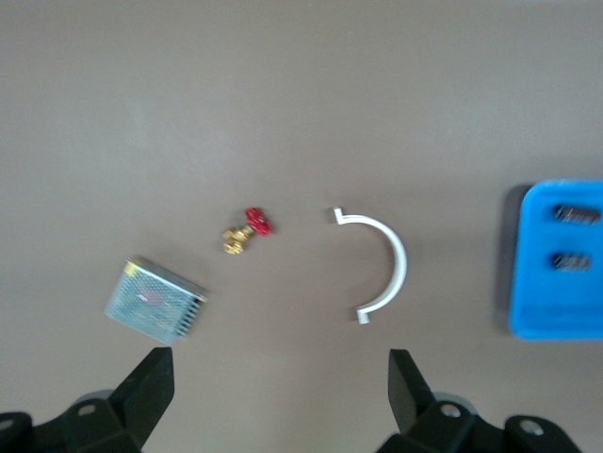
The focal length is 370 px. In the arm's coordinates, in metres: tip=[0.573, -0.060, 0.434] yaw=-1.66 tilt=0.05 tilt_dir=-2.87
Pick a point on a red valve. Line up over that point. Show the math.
Red valve: at (258, 222)
Spot straight below the gripper: (293, 232)
Offset right in the picture ≈ -0.052 m
Offset up in the picture ≈ 0.021 m
Picture right, in the arm's axes = (cos(yaw), sin(yaw)) = (cos(-1.66), sin(-1.66)) = (-0.089, -0.996)
Picture up, in the arm's axes = (-sin(yaw), cos(yaw)) = (0.996, -0.089)
Move = offset right * picture right + offset up * picture up = -0.052 * (-0.089, -0.996) + 0.021 * (0.996, -0.089) = (0.026, 0.050) m
New position = tip + move = (0.573, -0.060) + (0.026, 0.050) = (0.599, -0.010) m
Length of the move = sqrt(0.026^2 + 0.050^2) = 0.056 m
Lined up to begin with (within 0.02 m)? 0.056 >= 0.02, so no
